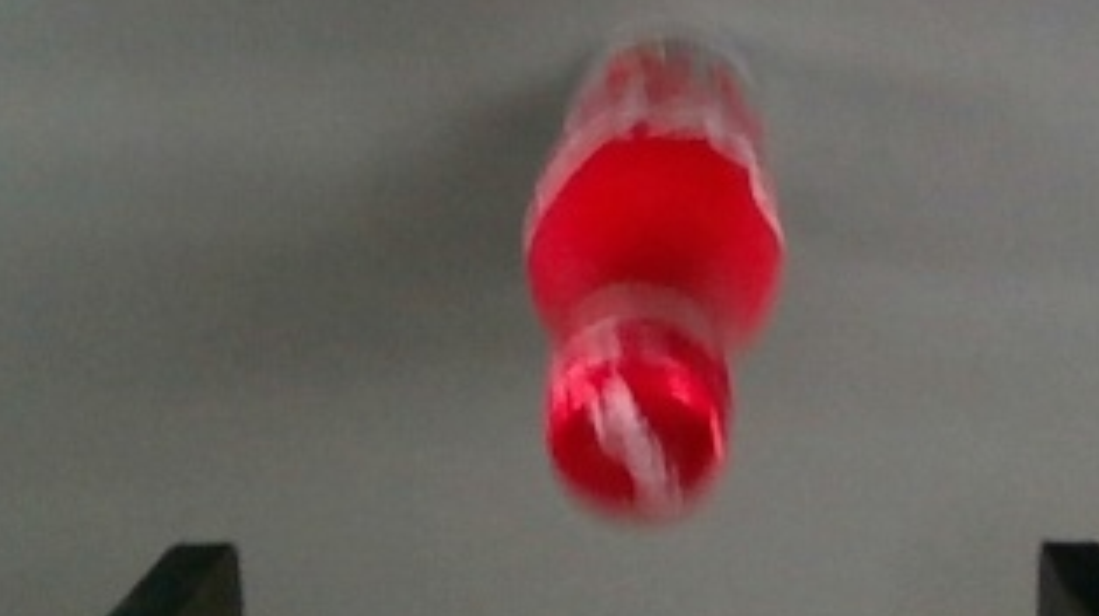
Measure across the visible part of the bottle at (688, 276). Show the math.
Actual size ≈ 4.4 cm
Edges: (530, 276), (778, 276)
Size in the image = 778 − 530 = 248 px
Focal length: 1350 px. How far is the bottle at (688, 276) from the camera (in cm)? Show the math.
Distance = focal length × actual size ÷ size in the image = 1350 × 4.4 ÷ 248 = 24.0 cm
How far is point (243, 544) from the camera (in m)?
0.40
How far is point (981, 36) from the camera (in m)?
0.37
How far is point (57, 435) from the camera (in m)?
0.39
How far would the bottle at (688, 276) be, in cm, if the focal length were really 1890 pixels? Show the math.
Distance = focal length × actual size ÷ size in the image = 1890 × 4.4 ÷ 248 = 33.5 cm
